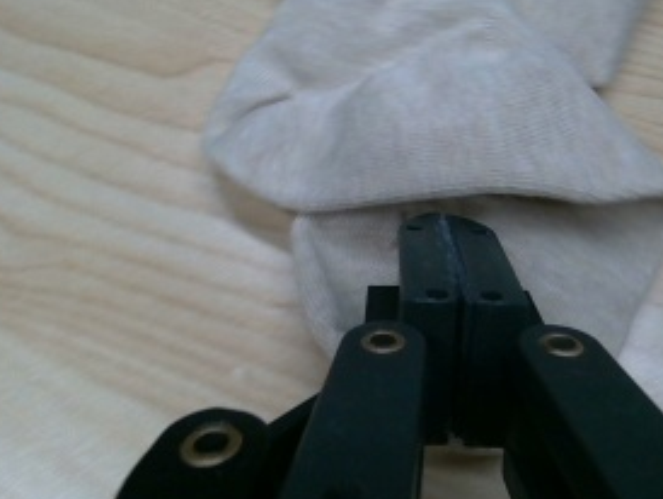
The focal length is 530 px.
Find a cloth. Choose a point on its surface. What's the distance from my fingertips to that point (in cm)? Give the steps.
Where the fingertips would meet: pixel (440, 272), depth ≈ 11.2 cm
Cloth: pixel (407, 105), depth ≈ 10.5 cm
Ahead = object depth − fingertip depth = 10.5 − 11.2 = -0.7 cm
Right of the fingertips ≈ -0.7 cm
Down from the fingertips ≈ -3.4 cm
Total distance = √(ahead² + right² + down²) = √((-0.7)² + (-0.7)² + (-3.4)²) = 3.5 cm
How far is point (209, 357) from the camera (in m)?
0.11
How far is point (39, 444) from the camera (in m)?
0.10
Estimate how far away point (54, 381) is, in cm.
10.4
